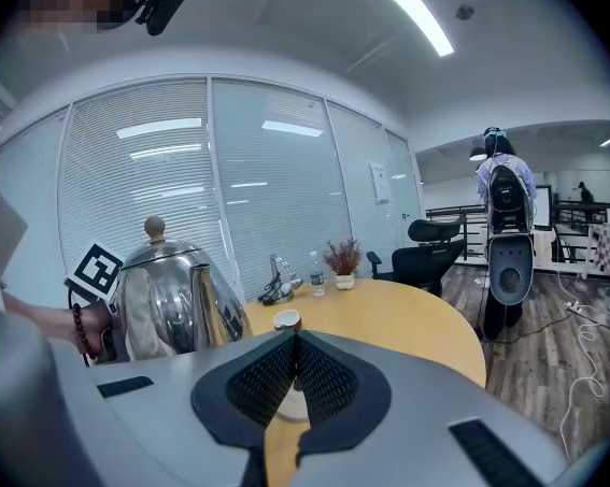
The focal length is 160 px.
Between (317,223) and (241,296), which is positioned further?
(317,223)

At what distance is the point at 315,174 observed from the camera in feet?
4.258

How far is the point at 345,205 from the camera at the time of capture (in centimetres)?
148.4

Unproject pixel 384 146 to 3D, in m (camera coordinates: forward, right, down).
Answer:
(1.977, 1.113, -1.351)

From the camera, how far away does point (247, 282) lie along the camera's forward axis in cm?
99.2

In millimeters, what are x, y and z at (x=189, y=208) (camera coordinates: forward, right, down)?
(808, -661, -211)

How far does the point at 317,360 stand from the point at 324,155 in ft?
5.072

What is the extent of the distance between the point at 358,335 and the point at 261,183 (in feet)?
3.367

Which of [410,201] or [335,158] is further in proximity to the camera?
[410,201]

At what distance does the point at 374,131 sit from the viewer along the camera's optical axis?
1872 mm

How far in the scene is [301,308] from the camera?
71.7 cm

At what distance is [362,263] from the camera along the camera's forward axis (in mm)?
1593

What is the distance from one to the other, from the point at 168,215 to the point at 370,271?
1.808 metres

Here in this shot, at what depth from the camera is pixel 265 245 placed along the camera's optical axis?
106.0 cm

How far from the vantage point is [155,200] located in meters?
0.697

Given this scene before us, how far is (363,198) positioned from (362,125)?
0.995m

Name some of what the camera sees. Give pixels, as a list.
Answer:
- kettle (166, 295)
